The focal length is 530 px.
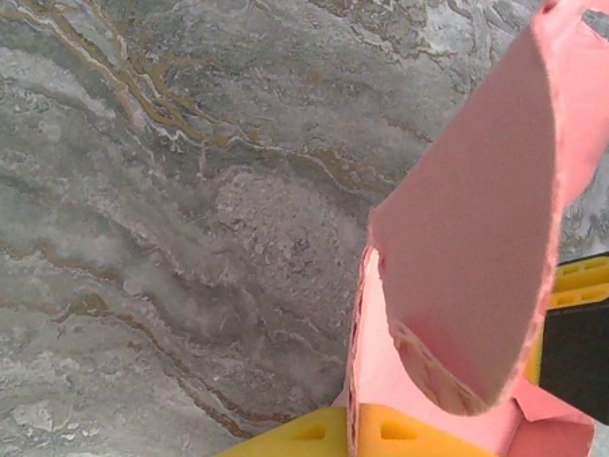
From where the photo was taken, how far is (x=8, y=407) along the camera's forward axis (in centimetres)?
15.0

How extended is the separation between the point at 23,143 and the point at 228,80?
0.082 meters

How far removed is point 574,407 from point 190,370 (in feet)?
0.540

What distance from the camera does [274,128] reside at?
22.6 centimetres

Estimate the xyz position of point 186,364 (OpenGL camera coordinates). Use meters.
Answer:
(-0.040, -0.046, -0.182)

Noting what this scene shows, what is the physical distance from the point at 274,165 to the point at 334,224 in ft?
0.124

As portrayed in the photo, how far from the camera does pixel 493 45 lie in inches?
13.85

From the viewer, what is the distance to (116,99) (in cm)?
18.8

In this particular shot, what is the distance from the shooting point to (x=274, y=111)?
22.8cm

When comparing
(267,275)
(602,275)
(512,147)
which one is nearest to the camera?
(512,147)

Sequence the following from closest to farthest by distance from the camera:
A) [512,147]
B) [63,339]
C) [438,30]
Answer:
[512,147] < [63,339] < [438,30]

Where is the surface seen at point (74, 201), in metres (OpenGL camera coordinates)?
(-0.072, 0.008, -0.173)

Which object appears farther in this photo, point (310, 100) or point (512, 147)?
point (310, 100)

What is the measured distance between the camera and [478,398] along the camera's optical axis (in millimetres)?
70

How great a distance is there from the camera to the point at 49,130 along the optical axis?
0.173 metres

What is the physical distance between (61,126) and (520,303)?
0.159m

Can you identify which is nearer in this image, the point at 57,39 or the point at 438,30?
the point at 57,39

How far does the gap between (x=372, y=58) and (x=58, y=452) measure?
22.1 cm

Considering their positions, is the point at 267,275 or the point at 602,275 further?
the point at 602,275

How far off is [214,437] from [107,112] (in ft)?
0.383

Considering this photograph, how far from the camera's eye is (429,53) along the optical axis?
0.305m

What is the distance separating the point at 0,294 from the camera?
155 mm

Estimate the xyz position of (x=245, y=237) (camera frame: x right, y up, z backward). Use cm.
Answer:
(-2.2, -0.4, -20.6)
